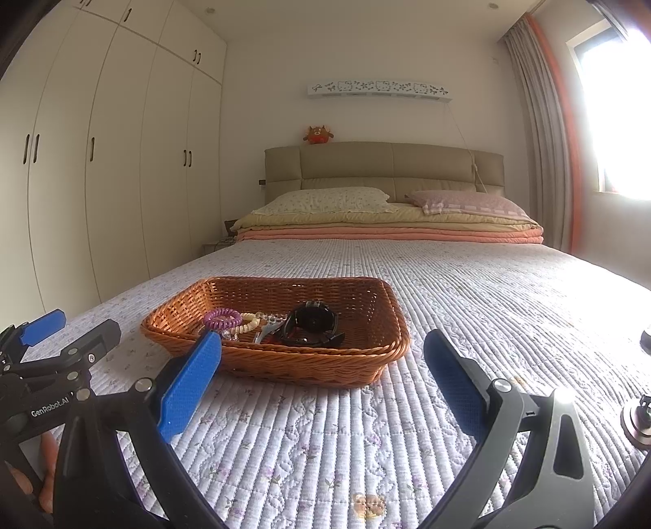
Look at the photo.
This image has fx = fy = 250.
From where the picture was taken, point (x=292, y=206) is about 1.28 m away.
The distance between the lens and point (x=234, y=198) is 2.02 m.
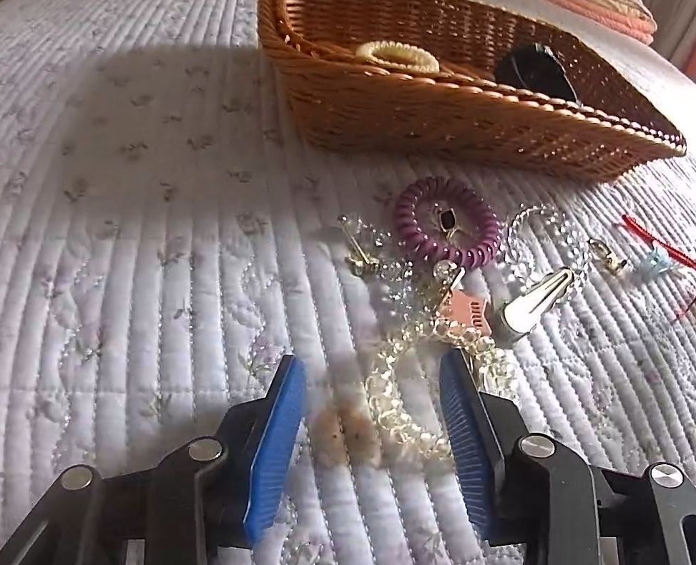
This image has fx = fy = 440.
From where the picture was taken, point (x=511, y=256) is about 0.20 m away.
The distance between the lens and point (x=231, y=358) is 0.14 m.
